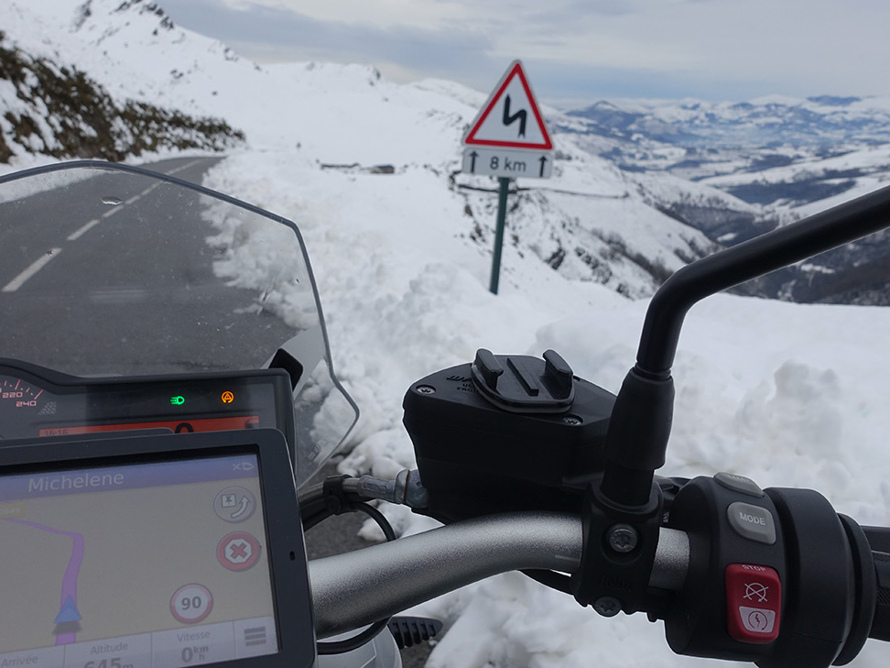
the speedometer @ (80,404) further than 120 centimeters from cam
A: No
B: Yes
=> A
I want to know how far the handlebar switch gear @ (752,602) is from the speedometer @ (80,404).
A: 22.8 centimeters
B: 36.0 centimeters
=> B
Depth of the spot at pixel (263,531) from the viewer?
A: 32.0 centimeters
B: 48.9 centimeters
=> A
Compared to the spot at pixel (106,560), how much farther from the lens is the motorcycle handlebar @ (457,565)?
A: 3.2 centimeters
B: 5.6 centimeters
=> B
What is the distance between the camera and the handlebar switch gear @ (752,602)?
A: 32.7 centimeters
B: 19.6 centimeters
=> A
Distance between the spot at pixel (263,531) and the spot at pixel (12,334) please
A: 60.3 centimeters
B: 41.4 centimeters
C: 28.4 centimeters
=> C
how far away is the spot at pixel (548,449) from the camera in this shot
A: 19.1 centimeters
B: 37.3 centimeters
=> B
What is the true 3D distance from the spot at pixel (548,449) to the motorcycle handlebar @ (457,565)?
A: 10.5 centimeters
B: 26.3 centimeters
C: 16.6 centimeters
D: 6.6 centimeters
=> D
